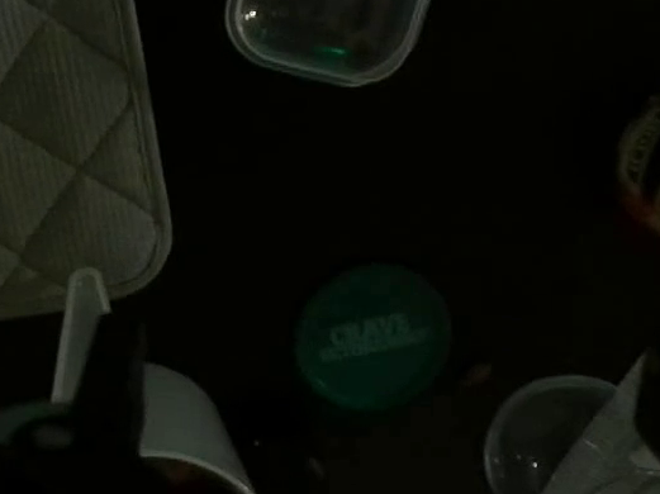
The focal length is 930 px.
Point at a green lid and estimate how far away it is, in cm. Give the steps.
Location: (374, 328)
Edges: (297, 337), (449, 337)
Span in the image = 449 - 297 = 152 px
Real span ≈ 8.5 cm
Depth = focal length · real span / span in the image = 930 · 8.5 / 152 = 52.0 cm
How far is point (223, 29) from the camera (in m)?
0.448
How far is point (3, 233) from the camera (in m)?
0.460
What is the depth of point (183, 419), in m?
0.440
